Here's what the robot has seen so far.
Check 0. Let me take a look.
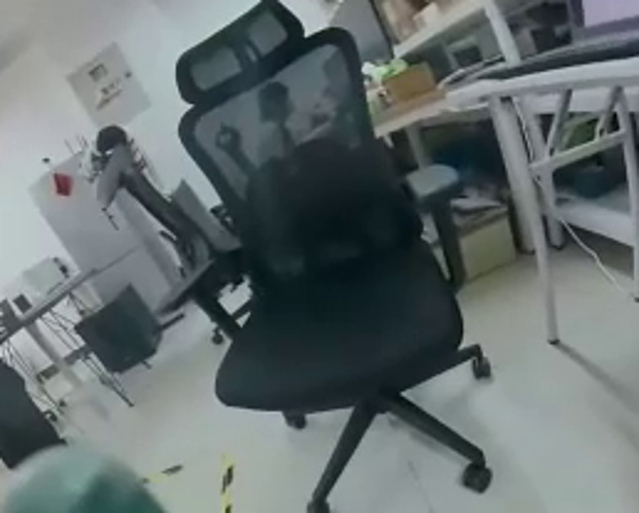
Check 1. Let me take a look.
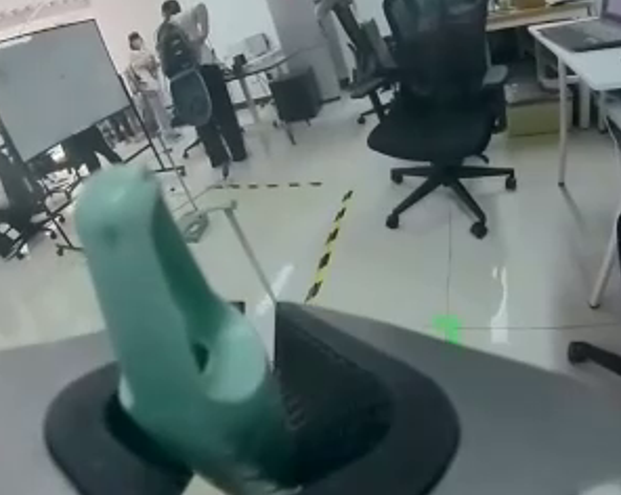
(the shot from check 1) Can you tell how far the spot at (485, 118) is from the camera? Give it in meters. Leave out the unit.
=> 1.16
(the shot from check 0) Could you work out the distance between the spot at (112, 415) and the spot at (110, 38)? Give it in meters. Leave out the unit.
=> 2.99
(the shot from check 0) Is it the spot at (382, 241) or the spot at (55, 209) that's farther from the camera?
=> spot at (55, 209)
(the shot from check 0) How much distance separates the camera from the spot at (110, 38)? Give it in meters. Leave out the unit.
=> 2.78
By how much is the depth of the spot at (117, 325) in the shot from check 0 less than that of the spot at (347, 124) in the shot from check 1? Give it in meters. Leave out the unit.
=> 0.38
